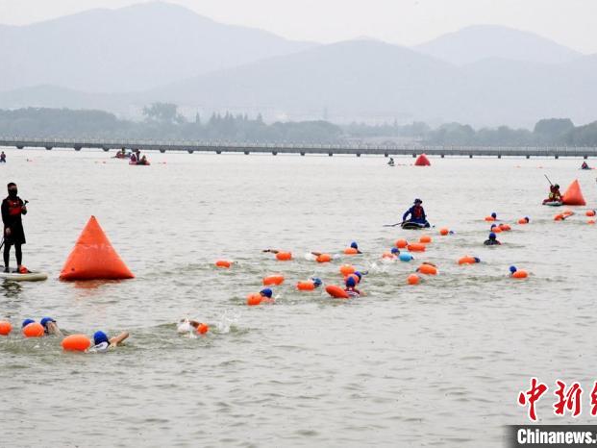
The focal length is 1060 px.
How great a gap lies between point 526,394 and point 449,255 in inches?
650

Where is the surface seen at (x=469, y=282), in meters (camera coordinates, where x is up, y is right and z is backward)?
(-1.43, 4.21, -26.17)

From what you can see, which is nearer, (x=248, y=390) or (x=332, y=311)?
(x=248, y=390)

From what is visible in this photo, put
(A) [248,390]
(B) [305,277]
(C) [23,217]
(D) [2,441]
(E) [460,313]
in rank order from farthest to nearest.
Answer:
(C) [23,217] → (B) [305,277] → (E) [460,313] → (A) [248,390] → (D) [2,441]

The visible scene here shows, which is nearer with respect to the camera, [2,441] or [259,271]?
[2,441]

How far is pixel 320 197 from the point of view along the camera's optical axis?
225ft

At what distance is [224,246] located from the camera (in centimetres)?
3504

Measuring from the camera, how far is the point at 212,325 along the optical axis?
20.2 meters

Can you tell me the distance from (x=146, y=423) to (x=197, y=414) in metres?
0.74

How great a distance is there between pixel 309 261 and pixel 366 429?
16.2m

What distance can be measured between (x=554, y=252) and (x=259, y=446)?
2196 cm

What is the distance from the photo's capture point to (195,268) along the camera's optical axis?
28.8m

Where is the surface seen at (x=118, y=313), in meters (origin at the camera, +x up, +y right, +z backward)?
(-1.79, -3.58, -21.25)

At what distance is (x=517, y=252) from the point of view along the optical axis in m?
33.1

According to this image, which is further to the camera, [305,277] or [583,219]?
[583,219]

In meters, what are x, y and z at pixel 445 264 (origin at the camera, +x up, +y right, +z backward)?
(-1.13, 4.07, -29.42)

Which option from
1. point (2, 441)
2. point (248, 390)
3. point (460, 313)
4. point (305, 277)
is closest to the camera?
point (2, 441)

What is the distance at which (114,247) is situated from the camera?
34624 mm

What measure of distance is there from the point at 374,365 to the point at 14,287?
10590mm

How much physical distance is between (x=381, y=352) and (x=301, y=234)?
2189 centimetres

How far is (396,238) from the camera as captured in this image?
37.9 meters

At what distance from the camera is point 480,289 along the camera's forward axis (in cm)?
2506

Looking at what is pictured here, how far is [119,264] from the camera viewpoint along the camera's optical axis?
26.5 metres
